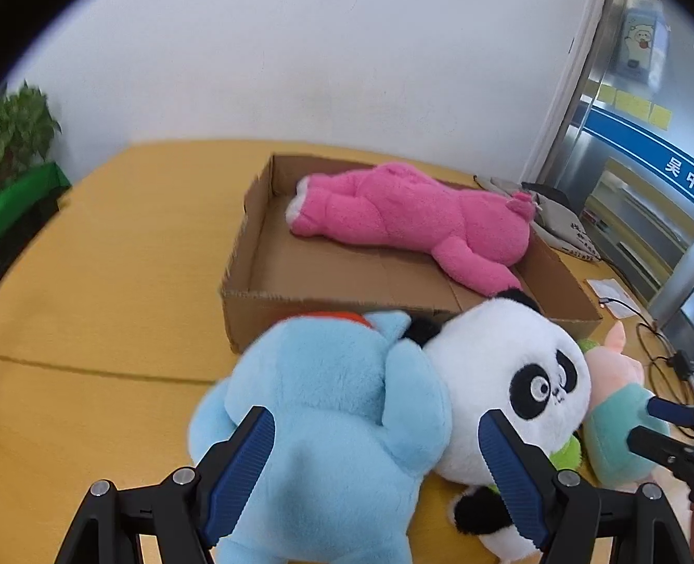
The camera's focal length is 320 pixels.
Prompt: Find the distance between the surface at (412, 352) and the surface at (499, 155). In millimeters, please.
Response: about 993 millimetres

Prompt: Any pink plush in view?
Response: yes

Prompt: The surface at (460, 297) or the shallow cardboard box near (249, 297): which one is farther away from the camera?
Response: the surface at (460, 297)

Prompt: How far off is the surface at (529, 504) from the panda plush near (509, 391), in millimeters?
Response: about 113 millimetres

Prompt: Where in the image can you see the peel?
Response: This photo doesn't show any peel.

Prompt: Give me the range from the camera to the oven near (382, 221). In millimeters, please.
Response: No oven in view, so I can't say.

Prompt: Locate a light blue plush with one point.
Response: (322, 443)

